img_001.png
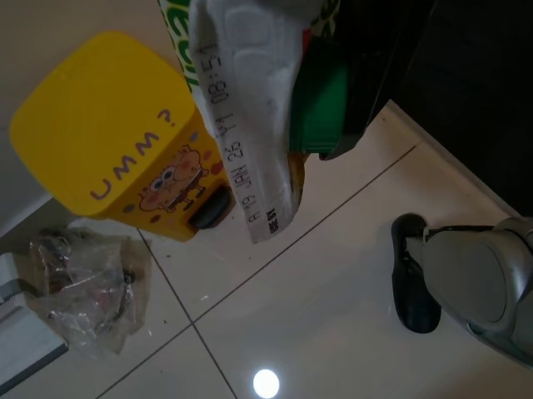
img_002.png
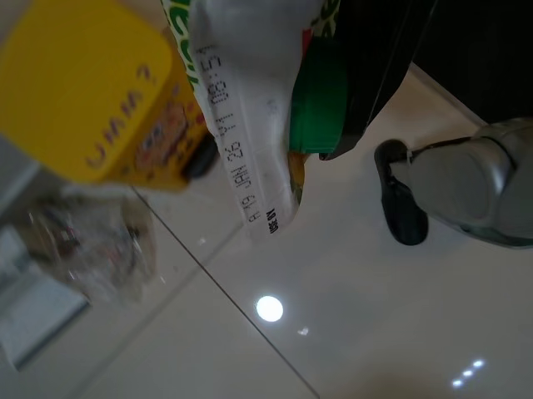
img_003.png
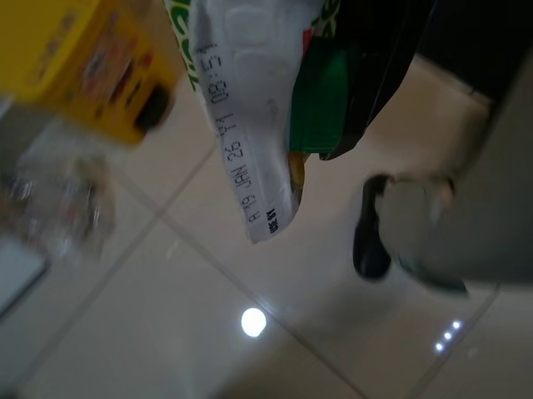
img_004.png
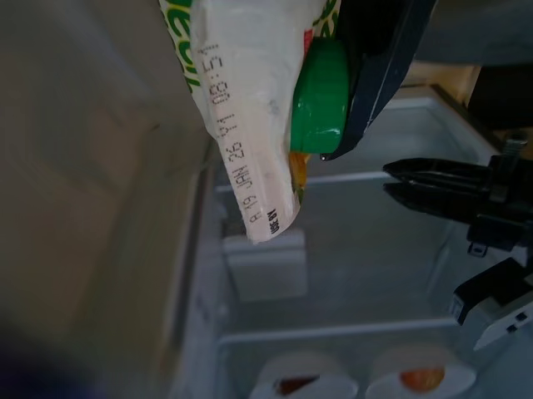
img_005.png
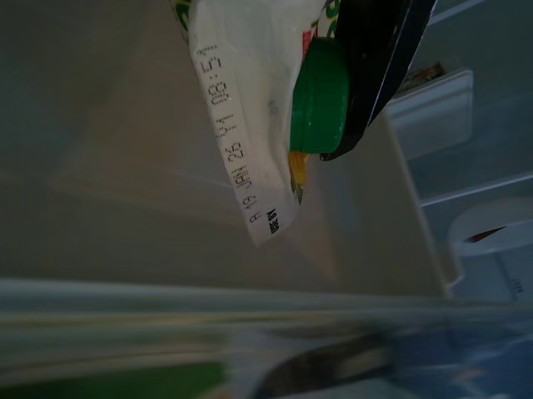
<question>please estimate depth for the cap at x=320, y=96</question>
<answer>roughly 68 mm</answer>
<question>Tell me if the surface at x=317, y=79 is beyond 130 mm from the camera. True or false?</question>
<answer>false</answer>
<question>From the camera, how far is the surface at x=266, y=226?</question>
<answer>roughly 76 mm</answer>
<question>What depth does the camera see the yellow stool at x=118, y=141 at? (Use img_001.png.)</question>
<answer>roughly 406 mm</answer>
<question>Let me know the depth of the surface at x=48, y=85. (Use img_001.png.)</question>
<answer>roughly 444 mm</answer>
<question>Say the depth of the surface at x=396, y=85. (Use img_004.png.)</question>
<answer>roughly 71 mm</answer>
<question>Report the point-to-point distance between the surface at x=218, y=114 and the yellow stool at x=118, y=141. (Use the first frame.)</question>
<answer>roughly 382 mm</answer>
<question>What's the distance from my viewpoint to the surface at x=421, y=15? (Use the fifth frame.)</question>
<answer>roughly 62 mm</answer>
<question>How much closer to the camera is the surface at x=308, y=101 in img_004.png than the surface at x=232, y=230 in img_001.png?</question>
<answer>594 mm</answer>
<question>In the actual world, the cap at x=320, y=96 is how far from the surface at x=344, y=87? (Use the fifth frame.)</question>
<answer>roughly 5 mm</answer>
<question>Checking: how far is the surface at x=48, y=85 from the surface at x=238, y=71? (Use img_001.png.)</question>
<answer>roughly 487 mm</answer>
